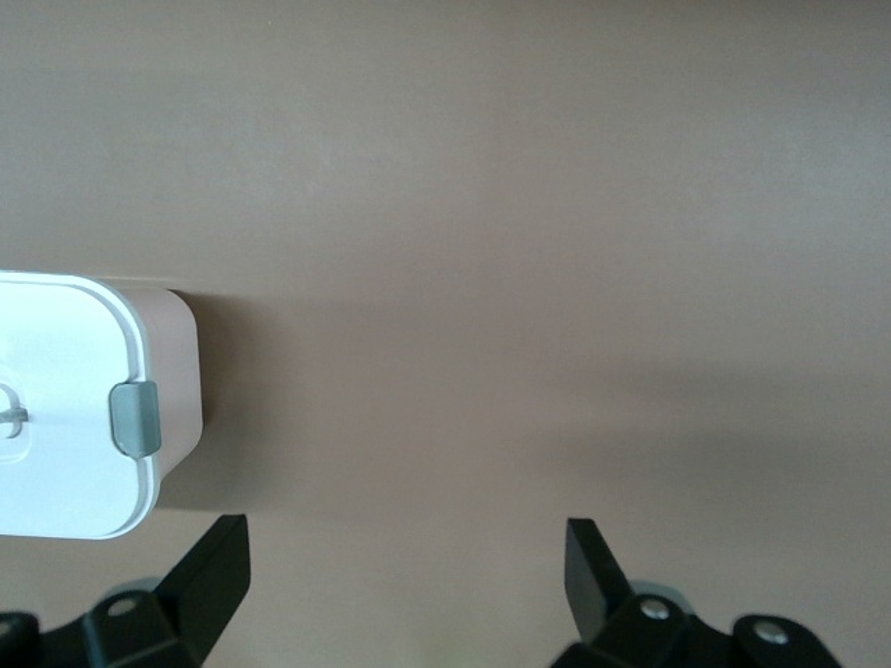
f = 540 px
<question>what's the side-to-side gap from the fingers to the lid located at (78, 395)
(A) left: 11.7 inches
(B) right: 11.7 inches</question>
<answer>A</answer>
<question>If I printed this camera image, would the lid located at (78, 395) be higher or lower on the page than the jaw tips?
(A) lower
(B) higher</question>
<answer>B</answer>
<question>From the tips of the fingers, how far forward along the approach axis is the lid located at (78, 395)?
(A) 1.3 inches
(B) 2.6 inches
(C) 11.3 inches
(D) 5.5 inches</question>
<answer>C</answer>
